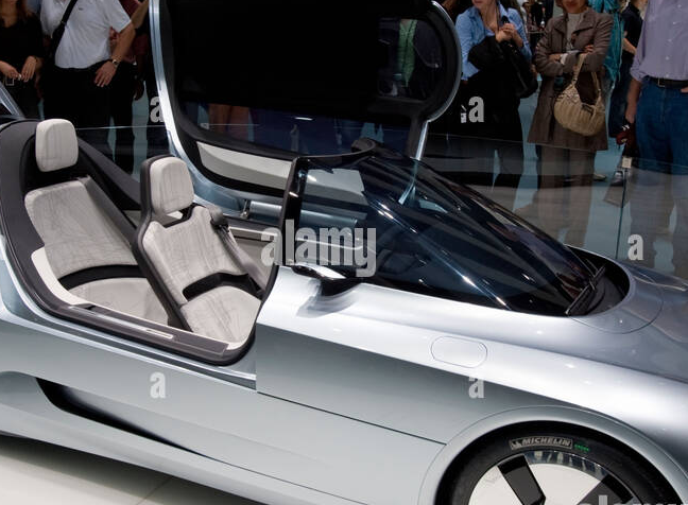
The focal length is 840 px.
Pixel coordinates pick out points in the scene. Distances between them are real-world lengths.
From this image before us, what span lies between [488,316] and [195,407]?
825 mm

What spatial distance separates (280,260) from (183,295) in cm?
53

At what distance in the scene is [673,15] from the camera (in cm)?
422

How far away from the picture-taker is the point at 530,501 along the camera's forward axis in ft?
6.31

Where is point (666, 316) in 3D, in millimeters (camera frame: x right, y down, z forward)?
(841, 170, 2207)

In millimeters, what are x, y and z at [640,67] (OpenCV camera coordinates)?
(1536, -955, 4450)

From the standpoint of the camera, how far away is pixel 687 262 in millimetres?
4123

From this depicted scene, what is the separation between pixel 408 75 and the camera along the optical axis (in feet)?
11.9

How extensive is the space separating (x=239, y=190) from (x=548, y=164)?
194cm

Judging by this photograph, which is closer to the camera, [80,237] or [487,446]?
[487,446]

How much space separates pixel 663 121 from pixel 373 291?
286 centimetres

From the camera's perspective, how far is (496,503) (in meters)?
1.96

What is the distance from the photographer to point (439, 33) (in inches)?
134

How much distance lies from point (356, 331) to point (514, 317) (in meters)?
0.39

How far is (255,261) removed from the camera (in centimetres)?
307

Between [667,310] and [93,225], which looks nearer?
[667,310]

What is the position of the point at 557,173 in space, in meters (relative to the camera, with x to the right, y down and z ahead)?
(1.19, -0.44, 4.75)

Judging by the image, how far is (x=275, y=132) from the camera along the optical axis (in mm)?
3888

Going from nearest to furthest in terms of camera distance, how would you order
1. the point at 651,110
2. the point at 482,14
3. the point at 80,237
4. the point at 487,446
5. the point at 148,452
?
the point at 487,446 → the point at 148,452 → the point at 80,237 → the point at 651,110 → the point at 482,14

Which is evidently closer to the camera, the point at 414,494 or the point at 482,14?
the point at 414,494

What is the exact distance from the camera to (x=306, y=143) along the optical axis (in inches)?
152

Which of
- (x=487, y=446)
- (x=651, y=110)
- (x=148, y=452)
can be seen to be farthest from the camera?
(x=651, y=110)

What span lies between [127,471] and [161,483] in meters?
0.14
